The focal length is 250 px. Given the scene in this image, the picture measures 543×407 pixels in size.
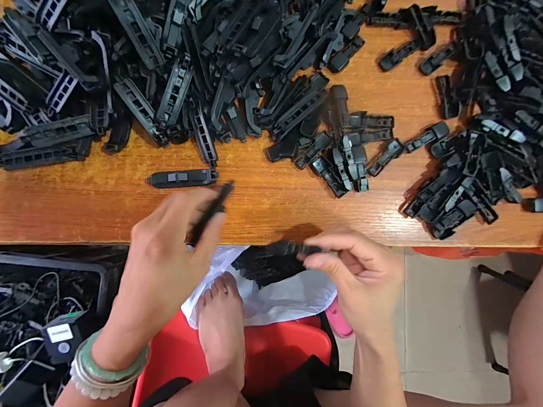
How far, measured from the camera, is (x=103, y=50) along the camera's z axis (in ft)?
0.763

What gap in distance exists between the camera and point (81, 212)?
0.274m

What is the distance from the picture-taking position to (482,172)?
27.9 cm

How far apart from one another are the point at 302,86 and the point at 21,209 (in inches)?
13.10

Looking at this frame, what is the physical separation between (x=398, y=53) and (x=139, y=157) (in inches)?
12.56

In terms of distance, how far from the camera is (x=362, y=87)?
0.297m

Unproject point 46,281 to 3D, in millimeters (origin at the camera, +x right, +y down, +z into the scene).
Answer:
(-514, 179, 580)

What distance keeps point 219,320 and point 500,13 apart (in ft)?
1.855

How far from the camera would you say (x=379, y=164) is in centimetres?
28.9

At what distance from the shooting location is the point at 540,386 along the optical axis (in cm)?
26.1

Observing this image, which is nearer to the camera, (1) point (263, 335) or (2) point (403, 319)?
(1) point (263, 335)

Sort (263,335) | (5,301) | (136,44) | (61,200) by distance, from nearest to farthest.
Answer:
(136,44), (61,200), (263,335), (5,301)

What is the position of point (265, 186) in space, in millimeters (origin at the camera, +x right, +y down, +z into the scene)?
(-6, -19, 286)

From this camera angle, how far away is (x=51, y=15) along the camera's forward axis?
0.762 feet

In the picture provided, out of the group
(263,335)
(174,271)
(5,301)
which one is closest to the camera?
(174,271)

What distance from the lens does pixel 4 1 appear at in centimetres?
28.1

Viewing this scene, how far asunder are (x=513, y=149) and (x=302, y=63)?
9.95 inches

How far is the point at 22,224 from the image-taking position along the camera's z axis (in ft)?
0.889

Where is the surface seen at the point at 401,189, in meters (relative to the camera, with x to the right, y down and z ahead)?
(0.151, -0.016, 0.293)

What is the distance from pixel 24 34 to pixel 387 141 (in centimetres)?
37.3

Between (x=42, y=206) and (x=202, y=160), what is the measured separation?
17.8 centimetres

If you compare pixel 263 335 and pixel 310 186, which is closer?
pixel 310 186

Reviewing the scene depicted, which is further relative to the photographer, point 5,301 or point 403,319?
point 403,319
